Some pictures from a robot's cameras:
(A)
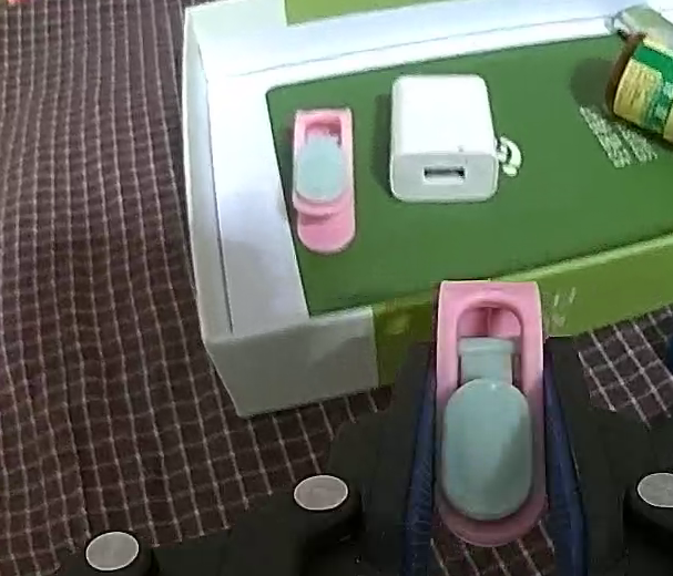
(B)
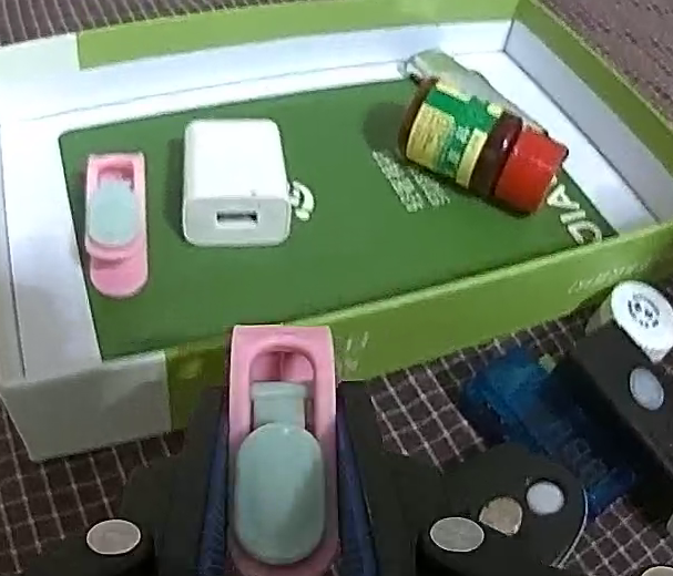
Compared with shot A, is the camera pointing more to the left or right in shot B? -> right
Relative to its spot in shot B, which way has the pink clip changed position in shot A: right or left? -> right
